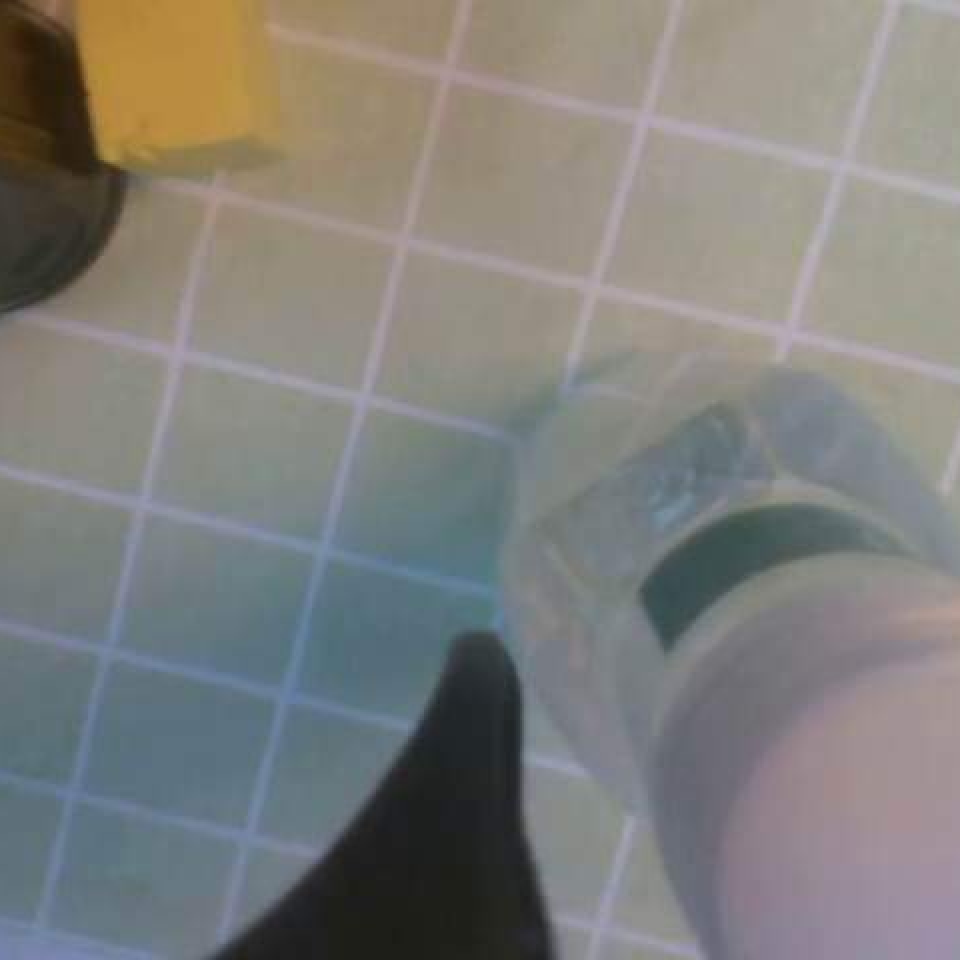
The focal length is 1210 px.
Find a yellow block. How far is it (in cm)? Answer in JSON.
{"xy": [181, 71], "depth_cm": 26.6}
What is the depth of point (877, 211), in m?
0.298
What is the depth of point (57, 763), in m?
0.330
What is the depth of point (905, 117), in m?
0.294
